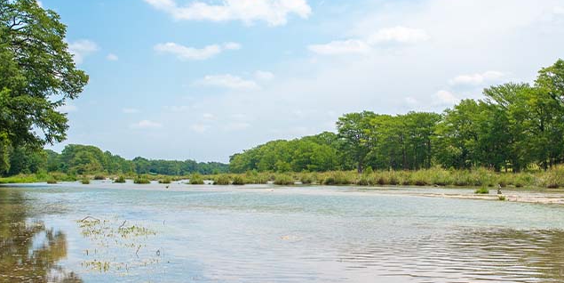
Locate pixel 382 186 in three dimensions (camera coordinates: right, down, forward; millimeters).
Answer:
(10899, 4866, 57014)

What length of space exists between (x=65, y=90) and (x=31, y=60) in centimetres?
376

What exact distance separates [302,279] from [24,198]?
2749 cm

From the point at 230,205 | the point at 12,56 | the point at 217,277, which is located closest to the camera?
the point at 217,277

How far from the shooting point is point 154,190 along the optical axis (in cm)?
4771

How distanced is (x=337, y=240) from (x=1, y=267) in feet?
23.8

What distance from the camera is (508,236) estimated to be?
13.6 metres

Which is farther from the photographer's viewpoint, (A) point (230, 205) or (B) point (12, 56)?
(B) point (12, 56)

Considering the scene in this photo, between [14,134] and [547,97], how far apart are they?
60.2m

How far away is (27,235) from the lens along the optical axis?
1394 centimetres

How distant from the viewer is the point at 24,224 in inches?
657

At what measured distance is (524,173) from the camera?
4989 cm

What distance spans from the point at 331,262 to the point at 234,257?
197 centimetres

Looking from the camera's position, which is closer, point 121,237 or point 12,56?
point 121,237

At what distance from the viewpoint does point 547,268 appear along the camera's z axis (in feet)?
29.3

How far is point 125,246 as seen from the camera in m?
12.3

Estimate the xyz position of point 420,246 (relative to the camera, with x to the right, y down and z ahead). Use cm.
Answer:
(315, 239, 1181)

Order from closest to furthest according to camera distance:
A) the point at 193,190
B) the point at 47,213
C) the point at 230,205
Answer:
the point at 47,213 → the point at 230,205 → the point at 193,190

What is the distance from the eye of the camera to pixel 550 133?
6505 cm

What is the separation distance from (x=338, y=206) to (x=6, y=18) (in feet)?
102

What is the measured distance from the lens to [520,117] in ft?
240

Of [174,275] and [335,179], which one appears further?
[335,179]

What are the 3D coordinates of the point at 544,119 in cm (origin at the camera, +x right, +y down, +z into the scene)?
(3479, -290, 6860)
